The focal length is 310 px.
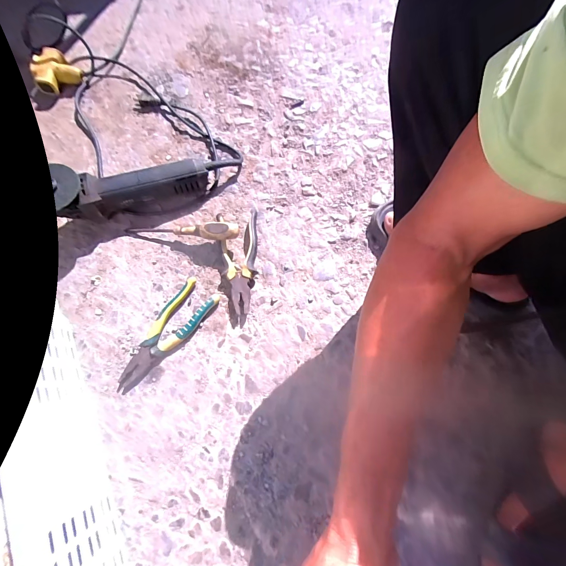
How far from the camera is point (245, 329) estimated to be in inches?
20.75

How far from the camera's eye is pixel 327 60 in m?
0.732

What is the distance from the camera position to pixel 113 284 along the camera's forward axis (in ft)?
1.798

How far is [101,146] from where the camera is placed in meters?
0.643

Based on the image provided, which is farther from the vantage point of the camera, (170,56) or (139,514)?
(170,56)

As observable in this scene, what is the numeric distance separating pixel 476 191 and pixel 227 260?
41.0 cm

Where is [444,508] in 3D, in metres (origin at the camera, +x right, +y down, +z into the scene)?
(0.236, 0.327, 0.451)

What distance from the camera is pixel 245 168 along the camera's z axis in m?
0.636

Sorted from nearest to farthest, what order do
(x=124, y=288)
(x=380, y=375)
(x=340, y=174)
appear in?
1. (x=380, y=375)
2. (x=124, y=288)
3. (x=340, y=174)

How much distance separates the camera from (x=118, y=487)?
0.451 m

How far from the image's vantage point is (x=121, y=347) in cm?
51.0

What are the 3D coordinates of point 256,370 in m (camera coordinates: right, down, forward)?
(-0.042, 0.142, 0.503)

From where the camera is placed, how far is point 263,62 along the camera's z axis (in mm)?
734

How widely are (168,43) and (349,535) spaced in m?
0.986

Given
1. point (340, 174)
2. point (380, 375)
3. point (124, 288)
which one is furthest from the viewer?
point (340, 174)

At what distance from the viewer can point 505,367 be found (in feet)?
1.671

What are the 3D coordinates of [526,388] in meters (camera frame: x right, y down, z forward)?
(0.387, 0.167, 0.492)

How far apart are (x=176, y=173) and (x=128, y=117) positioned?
0.769 ft

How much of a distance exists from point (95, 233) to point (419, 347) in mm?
587

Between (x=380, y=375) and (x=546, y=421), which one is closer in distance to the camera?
(x=380, y=375)

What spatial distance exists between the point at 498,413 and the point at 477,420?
34 millimetres

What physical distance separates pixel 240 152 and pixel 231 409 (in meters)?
0.497
